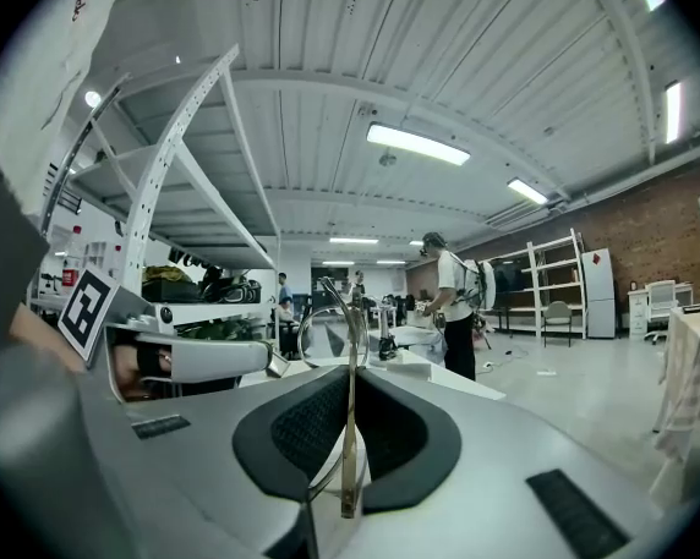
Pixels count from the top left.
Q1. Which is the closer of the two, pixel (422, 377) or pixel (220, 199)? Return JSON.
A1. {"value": "pixel (422, 377)"}

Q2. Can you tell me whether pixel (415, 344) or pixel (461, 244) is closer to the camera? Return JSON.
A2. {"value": "pixel (415, 344)"}

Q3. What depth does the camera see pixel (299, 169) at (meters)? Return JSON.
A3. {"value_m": 2.34}

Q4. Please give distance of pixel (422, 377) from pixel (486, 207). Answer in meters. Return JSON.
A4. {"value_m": 4.32}

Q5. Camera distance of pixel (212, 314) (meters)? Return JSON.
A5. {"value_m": 0.58}

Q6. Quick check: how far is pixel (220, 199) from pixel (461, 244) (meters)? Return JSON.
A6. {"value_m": 5.75}

